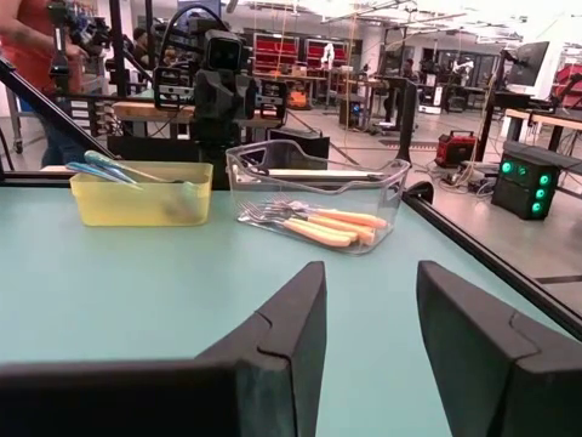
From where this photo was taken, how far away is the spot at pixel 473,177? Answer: about 3.946m
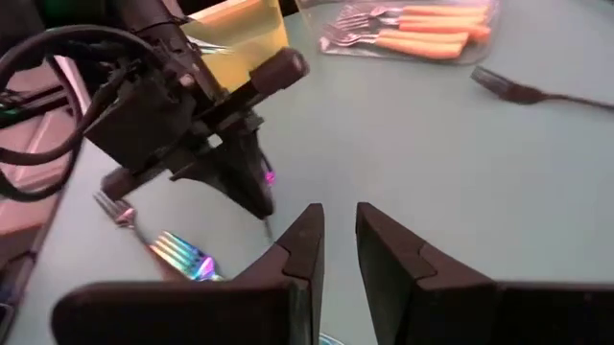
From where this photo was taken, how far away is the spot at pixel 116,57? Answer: about 0.203m
